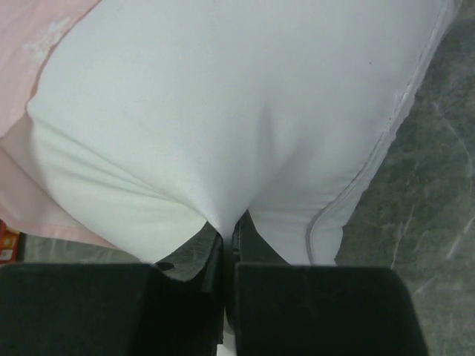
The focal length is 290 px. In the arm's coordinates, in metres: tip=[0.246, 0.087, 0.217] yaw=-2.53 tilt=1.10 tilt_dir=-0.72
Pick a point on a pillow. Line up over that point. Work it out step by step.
Pillow: pixel (182, 115)
Going straight down, the gripper lands at: (233, 212)
Error right in the image ≈ -0.018 m
Error up in the image ≈ 0.048 m
Image right, in the arm's axes = (cos(yaw), sin(yaw)) = (cos(-2.53), sin(-2.53)) = (-0.819, -0.574)
Image up, in the arm's axes = (-sin(yaw), cos(yaw)) = (0.574, -0.819)
Move = error right * image right + error up * image up = -0.018 * (-0.819, -0.574) + 0.048 * (0.574, -0.819) = (0.042, -0.029) m
Target = tip + move = (0.246, 0.087) + (0.042, -0.029) = (0.288, 0.058) m
Distance to move = sqrt(0.042^2 + (-0.029)^2) = 0.051 m
Lined up before the move (within 0.02 m)? 0.051 >= 0.02, so no
